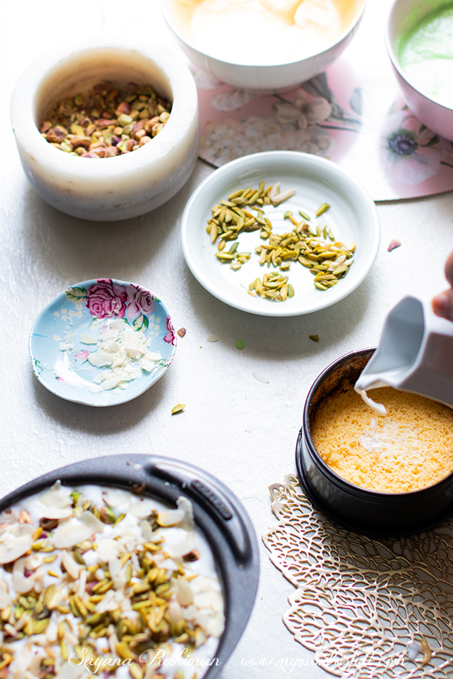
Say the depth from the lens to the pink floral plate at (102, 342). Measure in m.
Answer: ~0.560 m
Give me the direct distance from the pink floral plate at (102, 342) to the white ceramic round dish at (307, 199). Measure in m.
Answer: ~0.183 m
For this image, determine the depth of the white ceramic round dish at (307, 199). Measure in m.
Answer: ~0.606 m
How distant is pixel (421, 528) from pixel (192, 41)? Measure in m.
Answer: ~0.392 m
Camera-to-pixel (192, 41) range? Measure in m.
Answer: ~0.630 m
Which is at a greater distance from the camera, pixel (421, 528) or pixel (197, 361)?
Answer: Pixel (197, 361)
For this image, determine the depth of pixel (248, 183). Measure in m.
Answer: ~0.616 m
